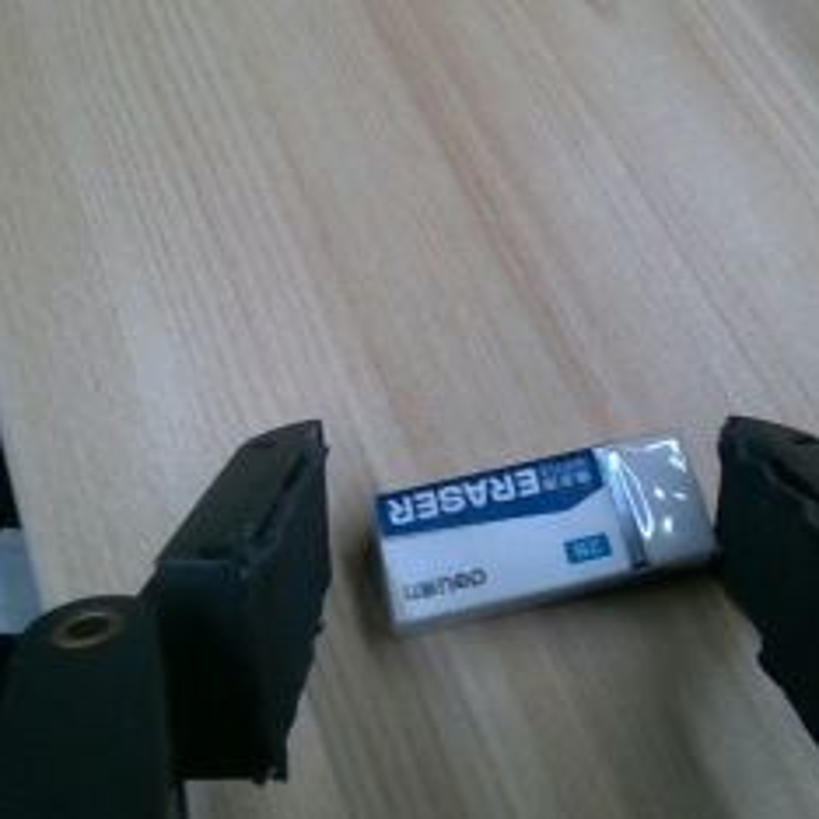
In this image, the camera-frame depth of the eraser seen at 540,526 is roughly 0.10 meters.
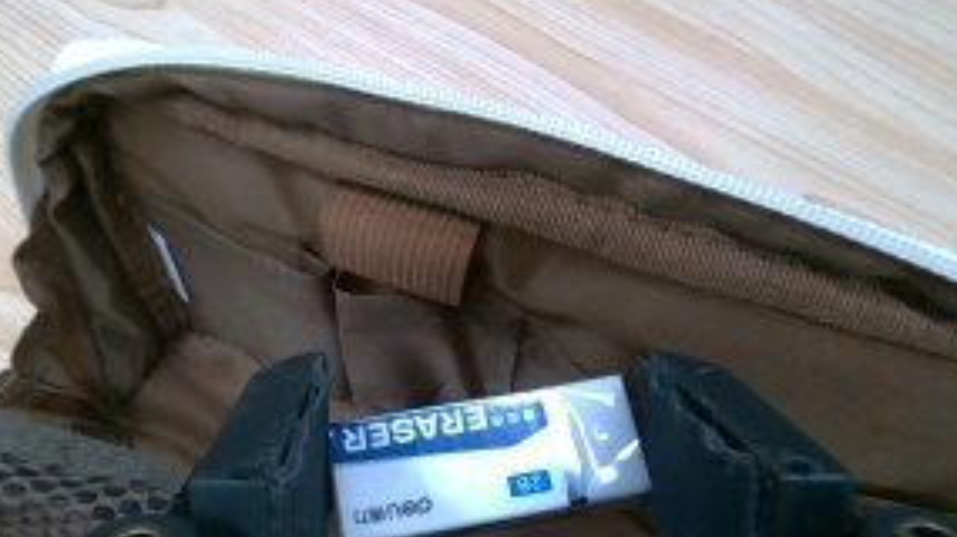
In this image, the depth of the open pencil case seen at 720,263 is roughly 0.10 meters.
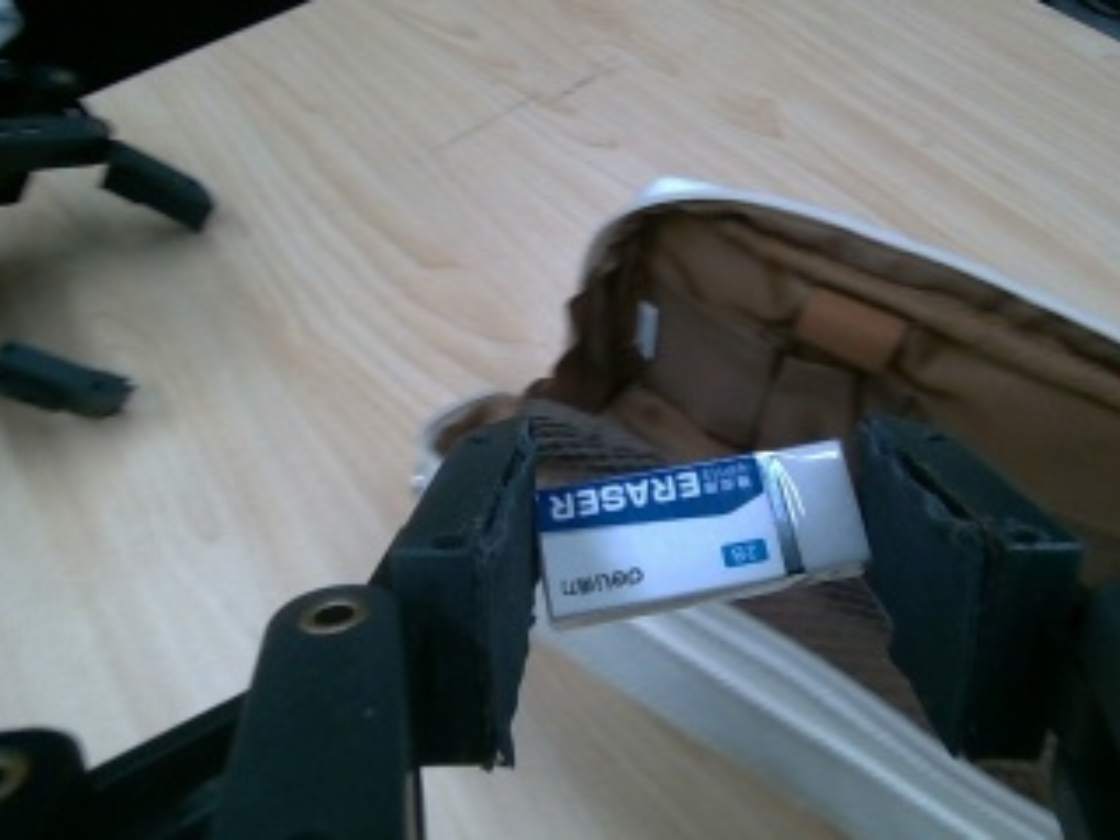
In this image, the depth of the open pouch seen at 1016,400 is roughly 0.19 meters.
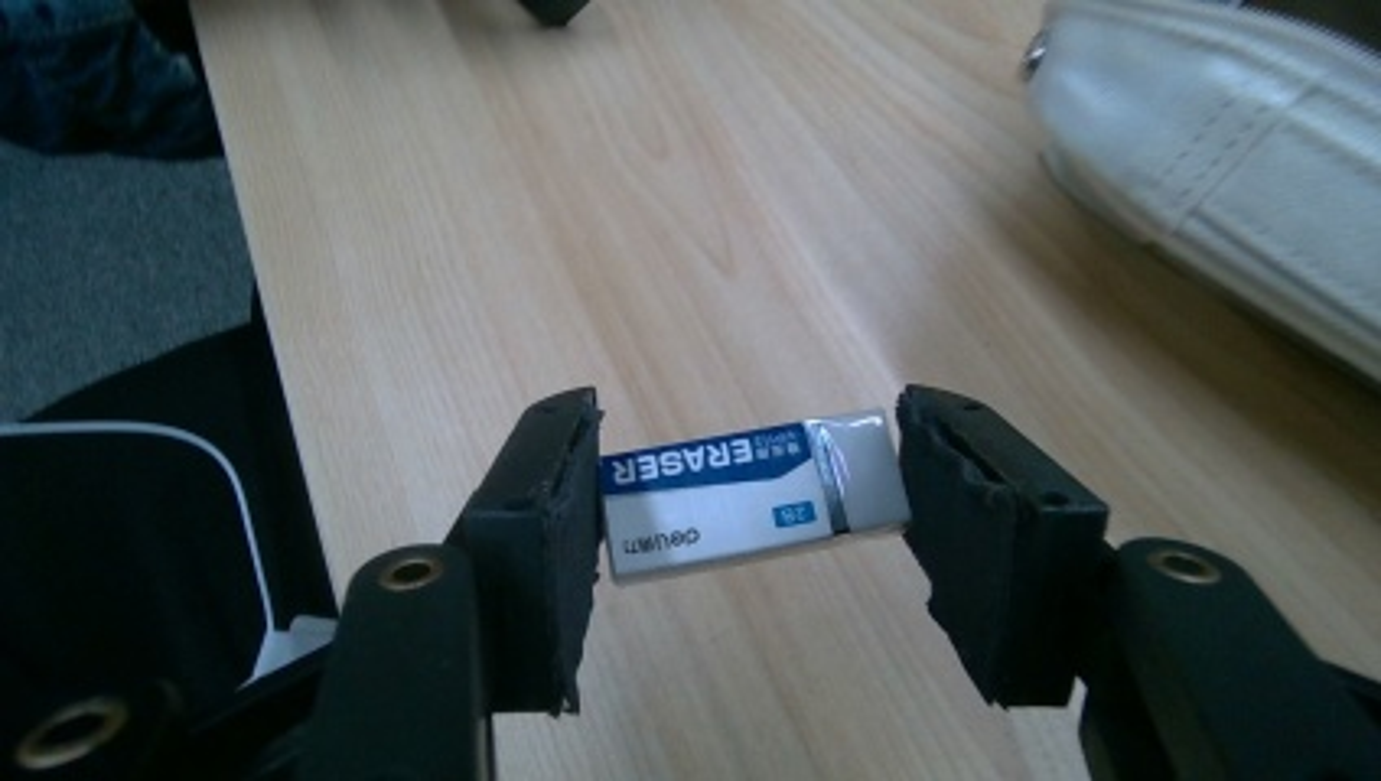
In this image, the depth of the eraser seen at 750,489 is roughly 0.09 meters.
